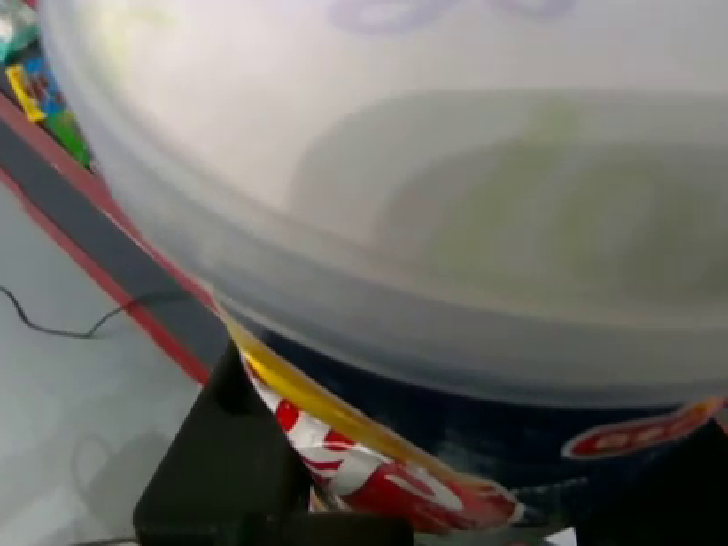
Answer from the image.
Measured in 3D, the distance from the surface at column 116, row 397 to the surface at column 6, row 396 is 229 mm.
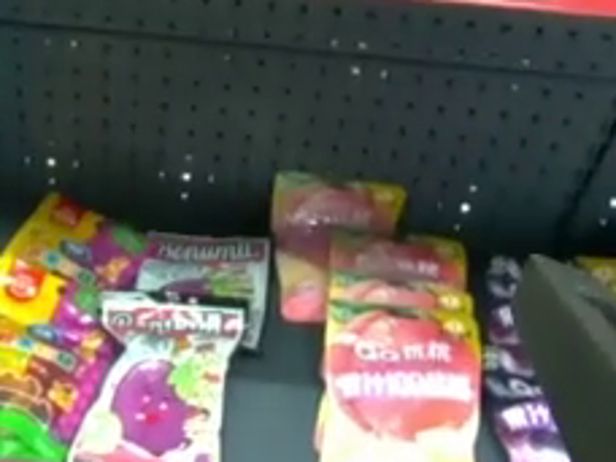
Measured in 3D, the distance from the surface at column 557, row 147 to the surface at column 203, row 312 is 315 mm.
